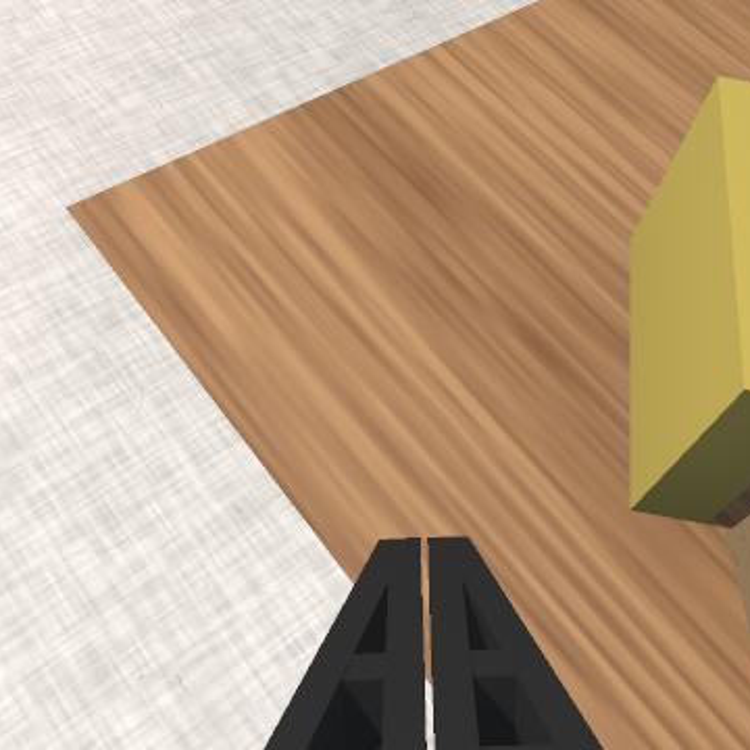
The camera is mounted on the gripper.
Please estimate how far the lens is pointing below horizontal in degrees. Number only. 59
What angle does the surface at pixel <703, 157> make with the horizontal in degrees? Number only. 90
